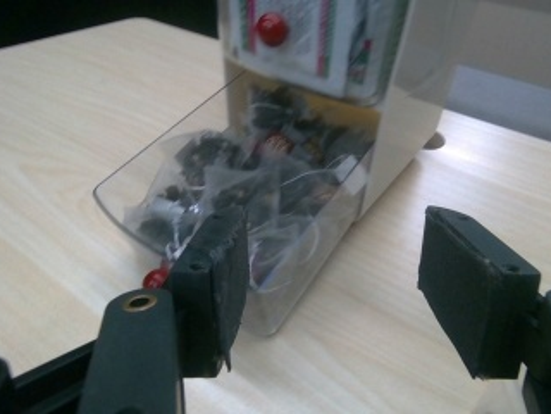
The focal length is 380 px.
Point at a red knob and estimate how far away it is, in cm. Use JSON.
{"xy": [272, 28], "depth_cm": 19.5}
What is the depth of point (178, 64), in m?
0.50
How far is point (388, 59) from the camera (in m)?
0.20
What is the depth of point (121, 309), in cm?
6.4
